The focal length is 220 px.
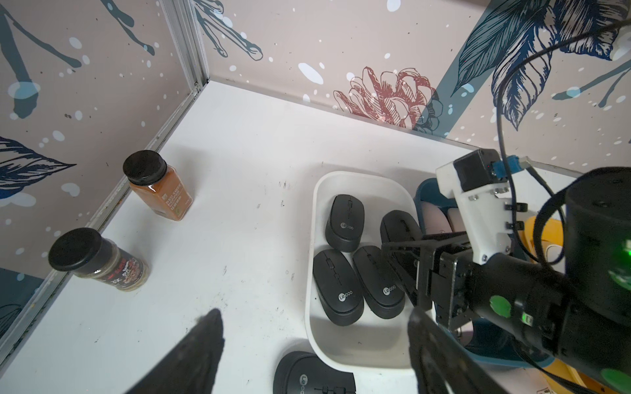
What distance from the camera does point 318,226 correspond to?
14.66 inches

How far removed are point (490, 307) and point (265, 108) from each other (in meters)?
0.49

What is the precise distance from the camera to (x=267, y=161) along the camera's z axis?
0.43 meters

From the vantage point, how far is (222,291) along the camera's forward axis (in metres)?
0.31

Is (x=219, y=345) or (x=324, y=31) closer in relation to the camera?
(x=219, y=345)

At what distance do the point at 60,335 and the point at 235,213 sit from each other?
0.24 m

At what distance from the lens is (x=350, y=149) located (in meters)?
0.48

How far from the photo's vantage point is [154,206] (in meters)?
0.31

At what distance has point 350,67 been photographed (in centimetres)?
48.9

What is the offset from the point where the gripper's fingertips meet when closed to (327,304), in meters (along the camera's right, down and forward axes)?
(0.018, 0.089, 0.199)

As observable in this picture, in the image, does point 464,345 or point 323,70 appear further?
point 323,70

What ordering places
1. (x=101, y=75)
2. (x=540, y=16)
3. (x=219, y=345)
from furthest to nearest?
(x=540, y=16), (x=101, y=75), (x=219, y=345)

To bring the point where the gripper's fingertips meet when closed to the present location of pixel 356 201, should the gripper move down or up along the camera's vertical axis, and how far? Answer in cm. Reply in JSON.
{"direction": "up", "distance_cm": 3.6}

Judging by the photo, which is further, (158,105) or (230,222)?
(158,105)

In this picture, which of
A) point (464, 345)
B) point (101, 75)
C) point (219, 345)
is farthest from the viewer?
point (101, 75)

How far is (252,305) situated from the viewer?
306mm

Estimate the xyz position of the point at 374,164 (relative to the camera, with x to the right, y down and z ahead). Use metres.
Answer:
(0.128, -0.057, 0.468)

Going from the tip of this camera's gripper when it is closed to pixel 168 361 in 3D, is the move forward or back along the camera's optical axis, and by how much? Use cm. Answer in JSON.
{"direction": "back", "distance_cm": 2.9}

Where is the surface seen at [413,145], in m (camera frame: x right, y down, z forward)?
(0.231, -0.103, 0.515)

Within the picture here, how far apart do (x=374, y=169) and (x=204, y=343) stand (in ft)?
1.39

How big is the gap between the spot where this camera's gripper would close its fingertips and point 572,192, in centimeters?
16.4

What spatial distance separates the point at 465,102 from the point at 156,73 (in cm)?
66.2

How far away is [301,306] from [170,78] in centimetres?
51.0

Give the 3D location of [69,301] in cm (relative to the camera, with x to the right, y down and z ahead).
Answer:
(-30.7, 12.8, 27.8)

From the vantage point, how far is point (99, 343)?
26.3 cm

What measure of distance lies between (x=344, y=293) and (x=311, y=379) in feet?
0.32

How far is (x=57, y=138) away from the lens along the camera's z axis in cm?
30.2
